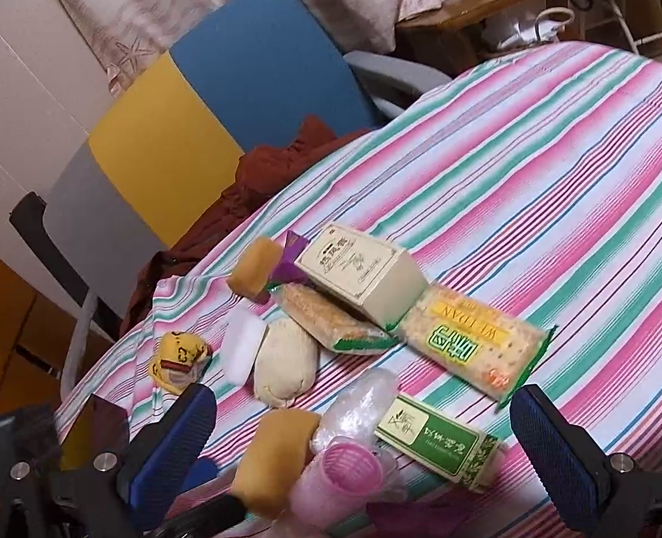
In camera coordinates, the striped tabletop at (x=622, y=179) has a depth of 0.22 meters.
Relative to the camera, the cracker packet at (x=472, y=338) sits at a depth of 0.20 meters.
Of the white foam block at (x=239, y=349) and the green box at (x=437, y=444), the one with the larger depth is the white foam block.
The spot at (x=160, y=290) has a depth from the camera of 0.53 meters.
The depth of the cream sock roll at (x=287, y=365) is 0.26 meters.
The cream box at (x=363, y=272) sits 0.25 meters from the camera.
